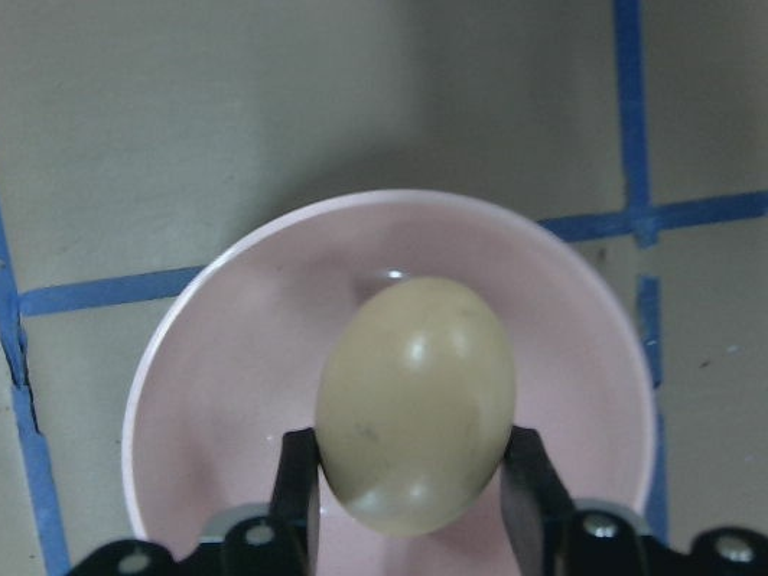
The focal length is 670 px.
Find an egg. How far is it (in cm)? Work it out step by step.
Pixel: (417, 380)
Endpoints: (415, 277), (415, 534)
Apparent size = 534 − 277 = 257 px
Real size ≈ 6.3 cm
Distance from the camera = focal length × real size / apparent size = 670 × 6.3 / 257 = 16.4 cm
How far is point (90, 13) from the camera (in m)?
0.230
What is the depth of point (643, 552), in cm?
10.7
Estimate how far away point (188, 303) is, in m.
0.178
